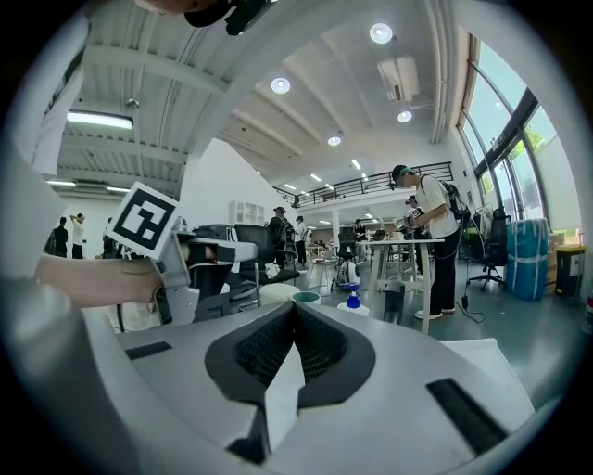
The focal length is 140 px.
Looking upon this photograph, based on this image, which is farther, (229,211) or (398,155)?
(398,155)

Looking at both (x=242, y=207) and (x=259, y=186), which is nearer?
(x=242, y=207)

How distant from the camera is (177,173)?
109.12 inches

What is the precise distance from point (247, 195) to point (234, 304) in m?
2.913

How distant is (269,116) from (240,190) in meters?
3.683

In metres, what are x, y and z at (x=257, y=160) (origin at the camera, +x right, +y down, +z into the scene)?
(-2.137, -4.071, 6.883)

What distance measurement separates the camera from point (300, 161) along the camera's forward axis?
22.685ft

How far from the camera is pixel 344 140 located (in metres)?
5.516

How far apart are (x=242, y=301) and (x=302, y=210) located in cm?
562.4

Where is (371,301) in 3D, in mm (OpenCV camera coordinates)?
(595, 531, 989)

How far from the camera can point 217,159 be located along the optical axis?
289.2 cm

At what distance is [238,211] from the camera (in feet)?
10.622

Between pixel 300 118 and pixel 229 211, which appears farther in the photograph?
pixel 300 118

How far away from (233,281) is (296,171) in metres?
6.618

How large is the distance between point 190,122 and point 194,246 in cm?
264.3

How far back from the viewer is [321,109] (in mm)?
4337

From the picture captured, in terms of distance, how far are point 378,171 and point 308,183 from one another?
3789 millimetres

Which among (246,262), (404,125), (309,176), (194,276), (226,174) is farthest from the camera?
(309,176)

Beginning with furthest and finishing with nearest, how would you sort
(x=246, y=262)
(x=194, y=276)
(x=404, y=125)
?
(x=404, y=125) → (x=246, y=262) → (x=194, y=276)

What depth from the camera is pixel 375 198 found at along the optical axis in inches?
192.69

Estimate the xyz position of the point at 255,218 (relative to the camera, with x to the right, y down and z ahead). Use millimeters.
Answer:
(-1113, -461, 3658)

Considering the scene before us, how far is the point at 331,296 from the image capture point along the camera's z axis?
5.892ft

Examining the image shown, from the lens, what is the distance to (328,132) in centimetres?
548.8
